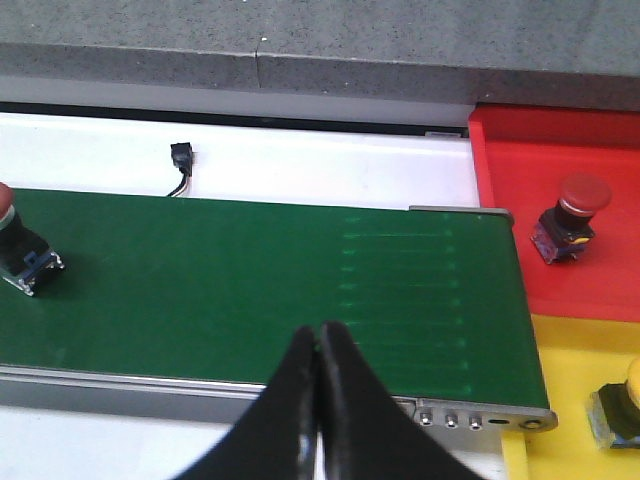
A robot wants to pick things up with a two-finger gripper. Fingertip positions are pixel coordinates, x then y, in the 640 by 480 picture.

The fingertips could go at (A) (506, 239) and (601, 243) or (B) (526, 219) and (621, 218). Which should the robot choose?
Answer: B

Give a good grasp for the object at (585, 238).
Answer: [[535, 200], [609, 232]]

